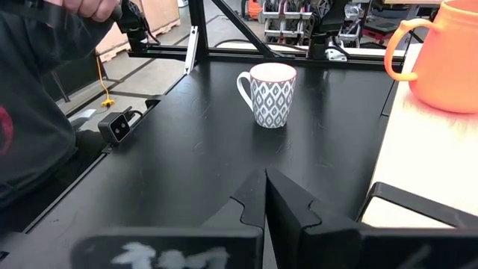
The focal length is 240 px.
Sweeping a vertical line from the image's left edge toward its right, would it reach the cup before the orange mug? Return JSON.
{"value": "yes"}
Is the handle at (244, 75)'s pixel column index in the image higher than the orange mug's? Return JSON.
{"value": "no"}
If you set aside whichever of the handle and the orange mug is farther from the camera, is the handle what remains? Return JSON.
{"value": "no"}
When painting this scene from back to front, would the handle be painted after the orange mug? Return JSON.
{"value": "no"}
